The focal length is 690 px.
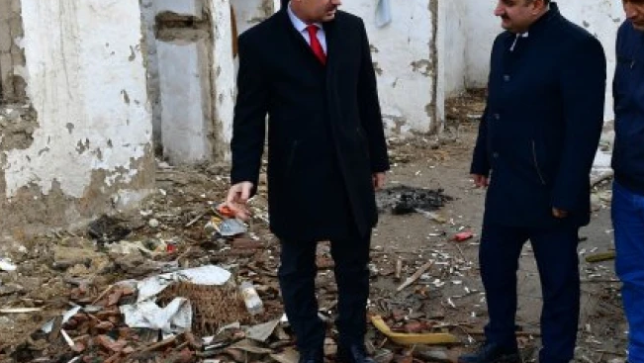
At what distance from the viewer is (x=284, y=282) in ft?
12.3

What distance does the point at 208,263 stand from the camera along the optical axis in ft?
18.8

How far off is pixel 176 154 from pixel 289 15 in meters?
5.67

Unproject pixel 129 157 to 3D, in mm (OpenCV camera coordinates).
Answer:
(-1870, -242, 7126)

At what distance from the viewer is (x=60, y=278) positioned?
5.54m

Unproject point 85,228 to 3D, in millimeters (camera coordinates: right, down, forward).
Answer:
(-2084, 414, 6561)

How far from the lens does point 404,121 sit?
1019 centimetres

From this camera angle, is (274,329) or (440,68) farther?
(440,68)

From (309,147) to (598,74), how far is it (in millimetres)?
1452

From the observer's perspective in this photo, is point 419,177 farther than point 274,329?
Yes

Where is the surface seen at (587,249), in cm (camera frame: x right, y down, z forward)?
(230, 60, 583)

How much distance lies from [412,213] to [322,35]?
12.6 ft

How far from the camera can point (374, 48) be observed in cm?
1012

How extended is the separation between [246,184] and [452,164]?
19.7 ft

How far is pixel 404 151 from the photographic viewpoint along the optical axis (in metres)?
9.77

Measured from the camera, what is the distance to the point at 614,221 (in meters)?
3.37

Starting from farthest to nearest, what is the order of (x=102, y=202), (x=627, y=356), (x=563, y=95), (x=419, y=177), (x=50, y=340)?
(x=419, y=177)
(x=102, y=202)
(x=50, y=340)
(x=627, y=356)
(x=563, y=95)

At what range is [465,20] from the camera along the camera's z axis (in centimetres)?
1564

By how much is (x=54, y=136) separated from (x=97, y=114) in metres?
0.55

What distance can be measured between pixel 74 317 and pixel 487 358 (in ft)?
8.82

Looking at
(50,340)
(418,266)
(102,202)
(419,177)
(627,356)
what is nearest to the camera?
(627,356)

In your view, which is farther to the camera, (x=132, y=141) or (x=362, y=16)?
(x=362, y=16)

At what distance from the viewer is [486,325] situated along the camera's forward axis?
4.03 m
